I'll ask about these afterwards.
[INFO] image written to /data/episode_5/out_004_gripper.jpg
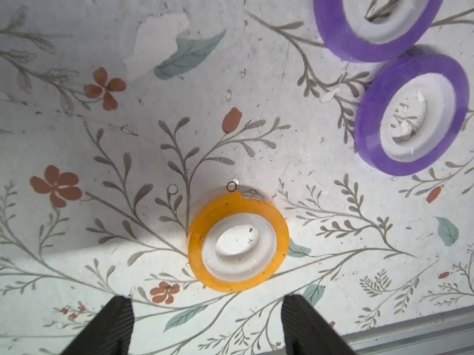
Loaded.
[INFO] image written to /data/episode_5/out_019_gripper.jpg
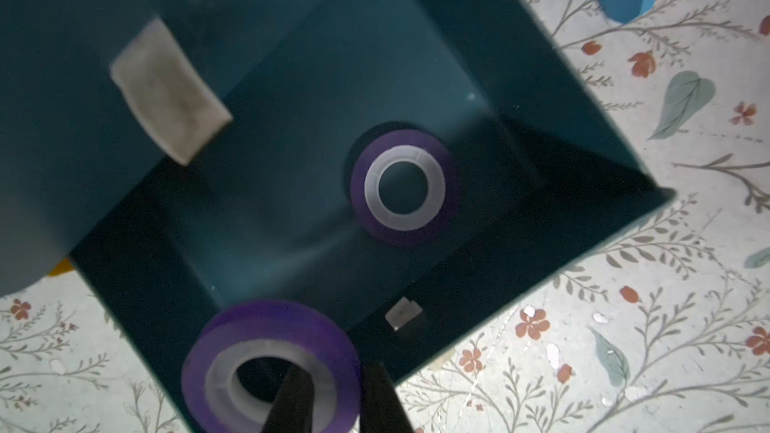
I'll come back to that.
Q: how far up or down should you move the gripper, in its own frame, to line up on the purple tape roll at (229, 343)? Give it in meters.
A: 0.018 m up.
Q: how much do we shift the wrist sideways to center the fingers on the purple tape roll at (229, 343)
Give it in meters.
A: 0.031 m left.
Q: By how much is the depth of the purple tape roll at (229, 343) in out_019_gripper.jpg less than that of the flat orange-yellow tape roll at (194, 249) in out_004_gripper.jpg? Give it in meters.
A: 0.042 m.
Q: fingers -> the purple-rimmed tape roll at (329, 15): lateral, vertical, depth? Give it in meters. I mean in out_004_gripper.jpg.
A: 0.049 m right, 0.098 m up, 0.056 m forward.
